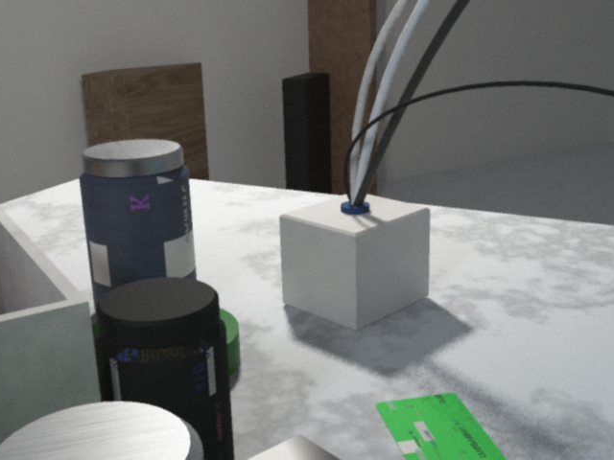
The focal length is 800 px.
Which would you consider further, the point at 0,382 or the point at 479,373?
the point at 479,373

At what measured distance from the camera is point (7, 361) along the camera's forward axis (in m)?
0.355

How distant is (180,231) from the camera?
61.7 centimetres

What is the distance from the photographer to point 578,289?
26.51 inches

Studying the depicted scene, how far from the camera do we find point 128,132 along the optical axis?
2764 mm

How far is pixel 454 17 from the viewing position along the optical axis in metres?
0.526

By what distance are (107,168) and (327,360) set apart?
0.212 metres

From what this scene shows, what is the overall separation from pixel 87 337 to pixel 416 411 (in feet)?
0.715

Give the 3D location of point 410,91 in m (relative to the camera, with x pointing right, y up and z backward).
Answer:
(0.074, 0.099, -0.569)

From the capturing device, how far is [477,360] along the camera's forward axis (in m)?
0.557

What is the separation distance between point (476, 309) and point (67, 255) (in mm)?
407

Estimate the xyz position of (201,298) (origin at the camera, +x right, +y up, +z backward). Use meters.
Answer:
(-0.054, -0.035, -0.408)

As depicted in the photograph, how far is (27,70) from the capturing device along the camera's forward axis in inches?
108.95

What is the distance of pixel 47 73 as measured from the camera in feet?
9.197

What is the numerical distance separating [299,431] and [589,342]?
23.6 cm
